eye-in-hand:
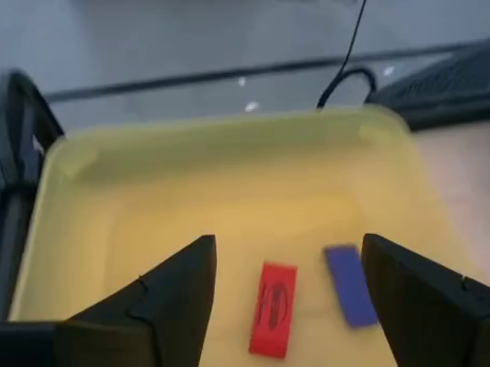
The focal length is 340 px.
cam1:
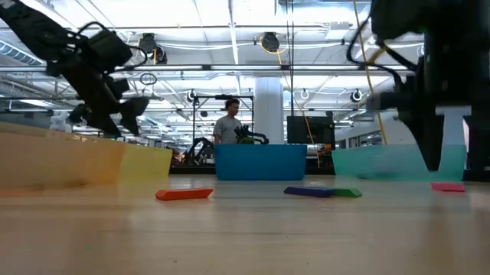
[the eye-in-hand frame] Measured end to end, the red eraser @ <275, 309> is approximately 5.0 cm.
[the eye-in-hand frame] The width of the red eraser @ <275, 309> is 2.0 cm.
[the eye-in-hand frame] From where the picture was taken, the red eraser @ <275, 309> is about 19.1 cm away.
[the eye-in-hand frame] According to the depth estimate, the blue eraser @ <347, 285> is 20.2 cm from the camera.
